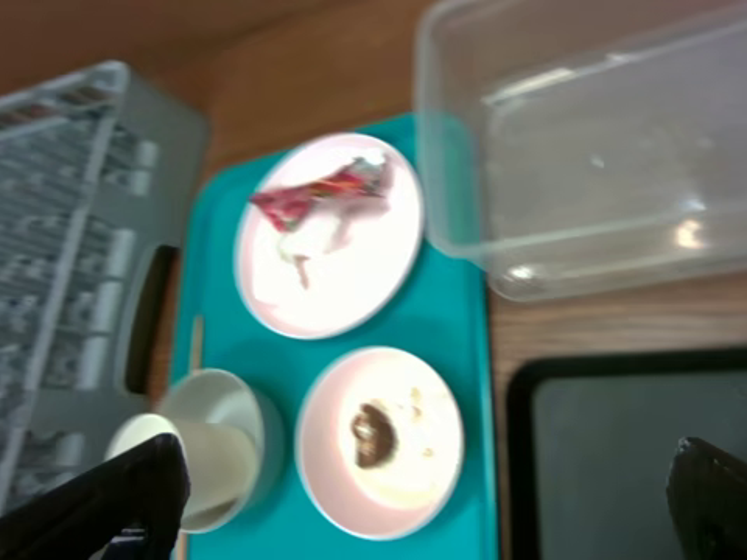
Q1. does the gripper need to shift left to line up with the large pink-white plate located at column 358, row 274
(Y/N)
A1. Y.

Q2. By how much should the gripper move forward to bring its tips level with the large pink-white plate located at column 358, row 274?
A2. 31.4 cm.

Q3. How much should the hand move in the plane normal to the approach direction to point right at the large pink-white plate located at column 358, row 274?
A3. Left by 5.8 cm, down by 10.1 cm.

